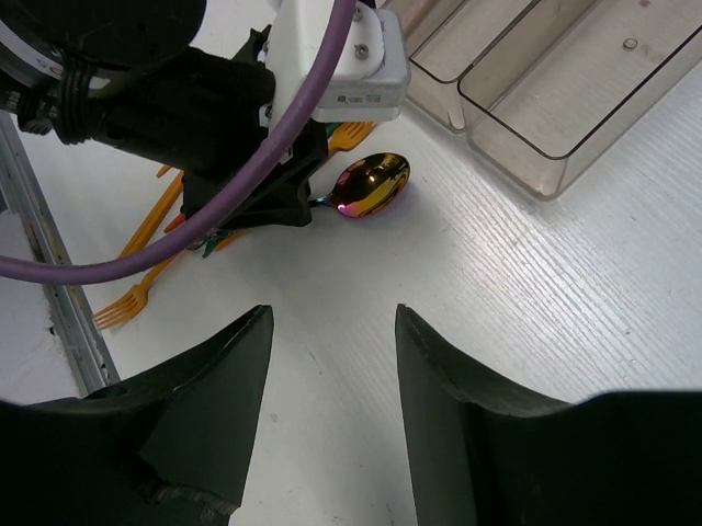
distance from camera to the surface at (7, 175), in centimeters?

about 48.0 centimeters

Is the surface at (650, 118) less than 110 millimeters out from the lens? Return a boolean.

false

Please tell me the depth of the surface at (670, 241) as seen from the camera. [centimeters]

about 24.8 centimeters

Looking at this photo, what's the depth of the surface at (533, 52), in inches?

about 11.2 inches

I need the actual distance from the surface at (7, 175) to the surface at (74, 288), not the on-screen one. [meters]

about 0.188 meters

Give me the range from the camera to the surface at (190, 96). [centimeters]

about 19.3 centimeters

